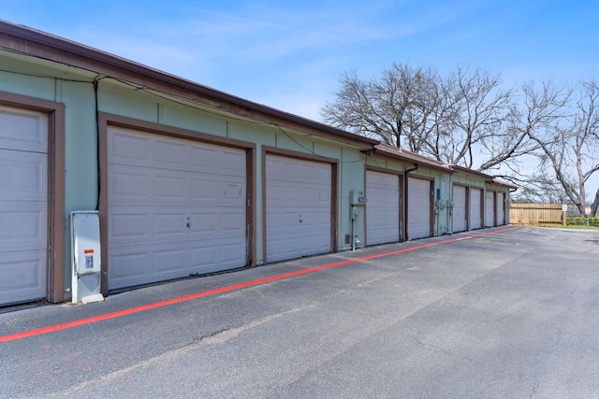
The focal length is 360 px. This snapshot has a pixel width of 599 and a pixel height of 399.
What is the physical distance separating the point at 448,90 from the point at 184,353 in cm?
3233

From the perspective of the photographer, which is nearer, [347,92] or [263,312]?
[263,312]

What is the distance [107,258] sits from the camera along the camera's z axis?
5.32 m

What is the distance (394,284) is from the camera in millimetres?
6277

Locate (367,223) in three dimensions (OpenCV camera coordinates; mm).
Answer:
(2096, 752, 11273)

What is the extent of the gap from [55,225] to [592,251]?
45.8 feet

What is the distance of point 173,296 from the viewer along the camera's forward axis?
5.25 meters

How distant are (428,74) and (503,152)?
973 centimetres

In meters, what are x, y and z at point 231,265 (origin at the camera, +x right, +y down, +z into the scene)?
(-1.36, 1.33, 7.29)

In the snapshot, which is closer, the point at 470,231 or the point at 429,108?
the point at 470,231

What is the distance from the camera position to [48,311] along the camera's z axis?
14.6 feet

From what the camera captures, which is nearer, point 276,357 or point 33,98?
point 276,357

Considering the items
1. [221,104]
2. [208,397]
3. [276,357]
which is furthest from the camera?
[221,104]

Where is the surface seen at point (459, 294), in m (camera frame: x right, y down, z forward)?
(2.45, 1.47, 5.61)

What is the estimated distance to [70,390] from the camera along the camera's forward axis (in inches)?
106

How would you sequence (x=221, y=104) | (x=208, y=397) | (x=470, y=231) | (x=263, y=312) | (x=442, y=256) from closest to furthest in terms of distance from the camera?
(x=208, y=397)
(x=263, y=312)
(x=221, y=104)
(x=442, y=256)
(x=470, y=231)

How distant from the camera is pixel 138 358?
323 cm

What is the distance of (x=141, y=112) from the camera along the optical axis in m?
5.75

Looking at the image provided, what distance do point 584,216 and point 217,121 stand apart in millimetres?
38743

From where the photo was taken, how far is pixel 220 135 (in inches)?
273

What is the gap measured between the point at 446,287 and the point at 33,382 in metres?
5.59

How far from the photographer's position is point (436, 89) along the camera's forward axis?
30.1 meters

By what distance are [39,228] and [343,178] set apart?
714cm
